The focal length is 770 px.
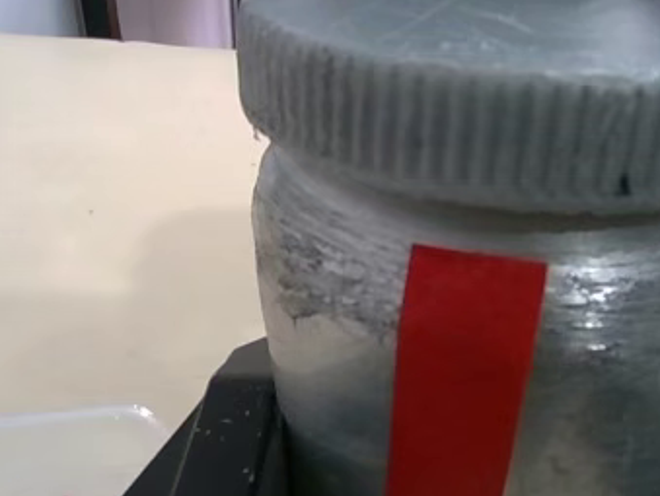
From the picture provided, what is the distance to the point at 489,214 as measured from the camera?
53mm

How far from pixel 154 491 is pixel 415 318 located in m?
0.027

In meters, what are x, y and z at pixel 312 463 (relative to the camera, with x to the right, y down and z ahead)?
(-0.002, 0.019, 0.067)

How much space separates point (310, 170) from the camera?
6.0 centimetres

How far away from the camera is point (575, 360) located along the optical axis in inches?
2.14

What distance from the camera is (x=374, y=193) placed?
0.056 metres

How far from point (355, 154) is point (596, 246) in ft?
0.060

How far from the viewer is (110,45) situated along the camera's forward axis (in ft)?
2.562

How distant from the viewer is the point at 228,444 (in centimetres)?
6.7

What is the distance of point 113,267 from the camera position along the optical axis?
404 millimetres

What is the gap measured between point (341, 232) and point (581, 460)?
2.6 centimetres

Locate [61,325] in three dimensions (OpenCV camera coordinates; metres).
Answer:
(-0.121, 0.036, 0.360)

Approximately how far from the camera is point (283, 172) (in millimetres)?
63

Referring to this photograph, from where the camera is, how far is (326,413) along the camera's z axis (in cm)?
6.3

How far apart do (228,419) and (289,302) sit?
0.048ft

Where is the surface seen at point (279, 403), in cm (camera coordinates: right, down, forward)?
(-0.5, 1.5, 7.1)

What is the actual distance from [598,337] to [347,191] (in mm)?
21
